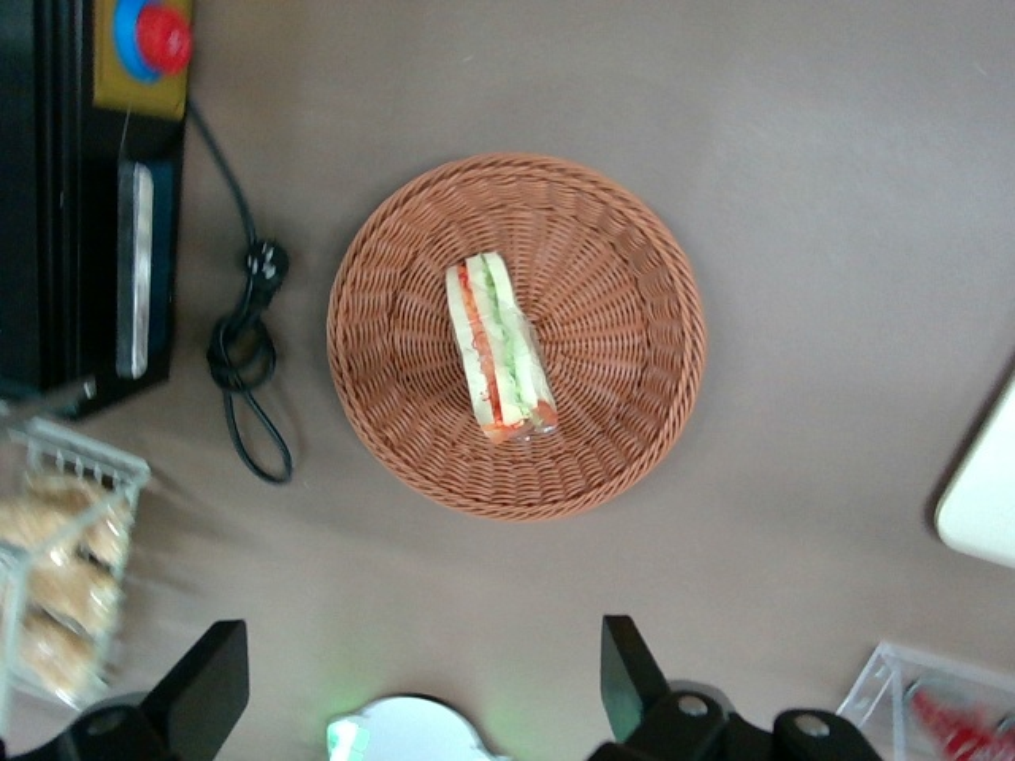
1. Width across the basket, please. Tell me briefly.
Approximately 292 mm.
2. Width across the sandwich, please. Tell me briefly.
Approximately 54 mm.
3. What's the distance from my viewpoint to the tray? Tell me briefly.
528 mm or so.
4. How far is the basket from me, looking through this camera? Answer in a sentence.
I'd estimate 490 mm.
